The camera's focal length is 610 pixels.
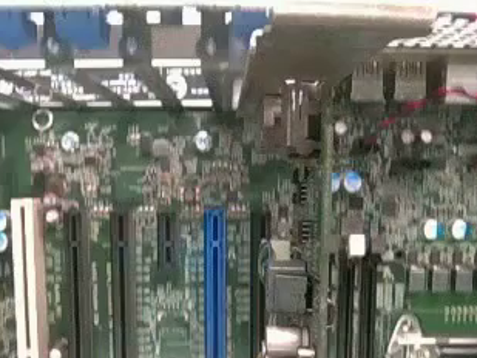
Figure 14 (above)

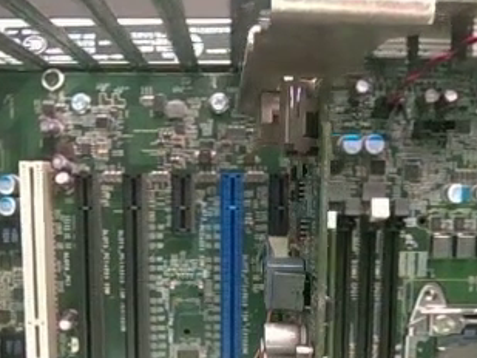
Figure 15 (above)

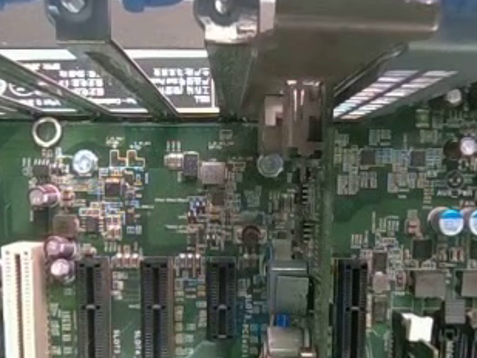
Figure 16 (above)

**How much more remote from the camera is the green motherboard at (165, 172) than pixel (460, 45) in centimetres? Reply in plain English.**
Relative to the camera, the green motherboard at (165, 172) is deeper than pixel (460, 45) by 10.8 cm.

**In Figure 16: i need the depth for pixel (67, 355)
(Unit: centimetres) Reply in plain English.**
The camera is separated from pixel (67, 355) by 19.2 cm.

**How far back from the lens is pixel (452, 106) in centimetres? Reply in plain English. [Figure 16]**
Relative to the camera, pixel (452, 106) sits at a depth of 19.3 cm.

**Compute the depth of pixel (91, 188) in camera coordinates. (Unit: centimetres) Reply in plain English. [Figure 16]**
The depth at pixel (91, 188) is 19.3 cm.

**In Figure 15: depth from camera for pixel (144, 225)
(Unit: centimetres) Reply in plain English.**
From where the picture was taken, pixel (144, 225) is about 25.6 cm away.

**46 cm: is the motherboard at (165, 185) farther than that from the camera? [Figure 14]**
no

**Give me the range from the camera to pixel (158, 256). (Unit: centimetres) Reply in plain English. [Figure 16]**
Pixel (158, 256) has a depth from the camera of 19.1 cm.

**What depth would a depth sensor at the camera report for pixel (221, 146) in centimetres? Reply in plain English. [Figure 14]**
Pixel (221, 146) is at a depth of 27.9 cm.

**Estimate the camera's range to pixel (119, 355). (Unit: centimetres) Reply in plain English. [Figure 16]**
Seen from the camera, pixel (119, 355) lies at a depth of 19.2 cm.

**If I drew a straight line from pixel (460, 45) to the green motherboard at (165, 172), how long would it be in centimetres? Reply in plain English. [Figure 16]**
The green motherboard at (165, 172) lies at a distance from pixel (460, 45) of about 12.2 cm.

